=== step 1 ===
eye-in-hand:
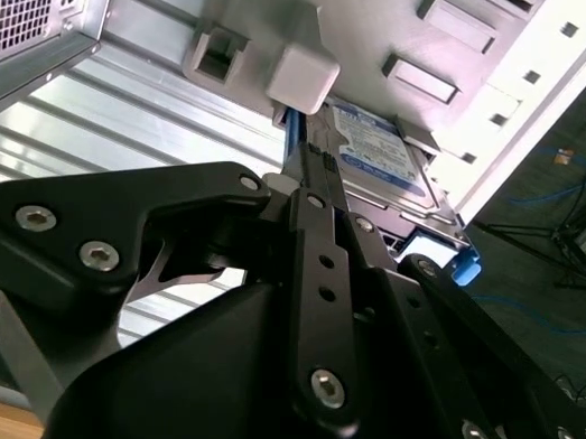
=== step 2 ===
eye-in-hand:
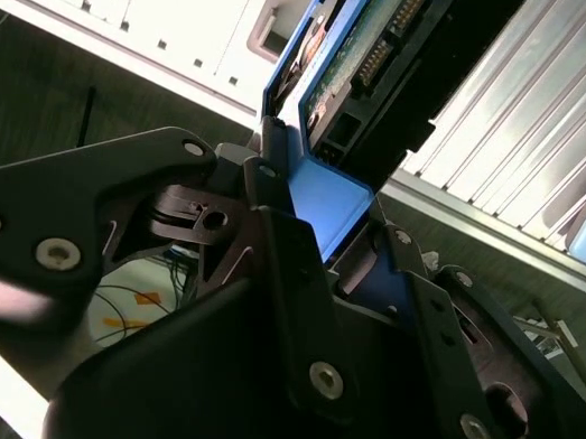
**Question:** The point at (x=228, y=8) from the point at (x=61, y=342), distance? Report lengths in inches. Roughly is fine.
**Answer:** 16 inches.

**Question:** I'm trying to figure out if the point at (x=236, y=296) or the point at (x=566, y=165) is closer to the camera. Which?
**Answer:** The point at (x=236, y=296).

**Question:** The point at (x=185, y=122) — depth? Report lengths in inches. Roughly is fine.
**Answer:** 52 inches.

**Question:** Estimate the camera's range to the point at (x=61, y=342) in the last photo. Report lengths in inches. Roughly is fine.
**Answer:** 3 inches.

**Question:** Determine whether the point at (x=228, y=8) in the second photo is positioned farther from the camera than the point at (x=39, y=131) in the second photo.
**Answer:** No.

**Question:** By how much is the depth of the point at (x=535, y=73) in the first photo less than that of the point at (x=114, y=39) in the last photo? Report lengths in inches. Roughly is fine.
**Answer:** 4 inches.

